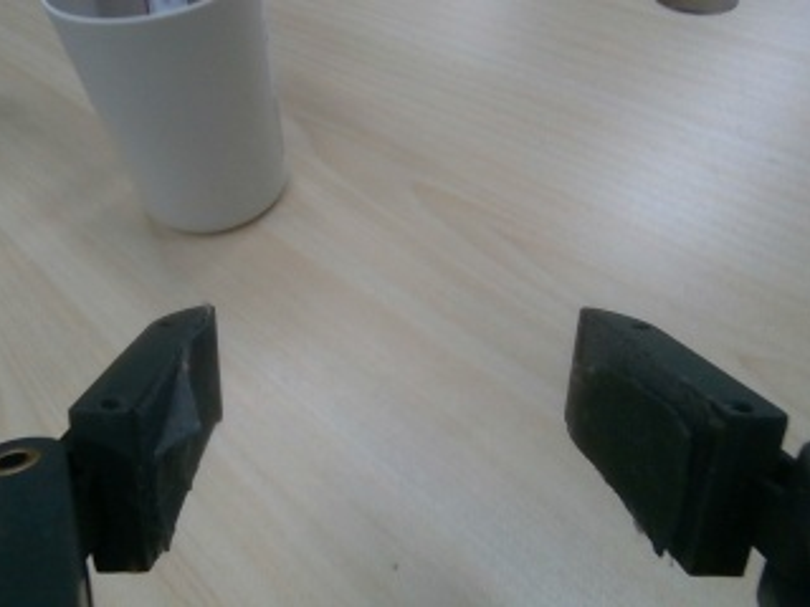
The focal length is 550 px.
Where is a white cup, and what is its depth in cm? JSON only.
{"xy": [170, 64], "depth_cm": 18.2}
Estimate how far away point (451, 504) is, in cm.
16.9
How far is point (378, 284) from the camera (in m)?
0.23
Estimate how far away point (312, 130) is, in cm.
29.4
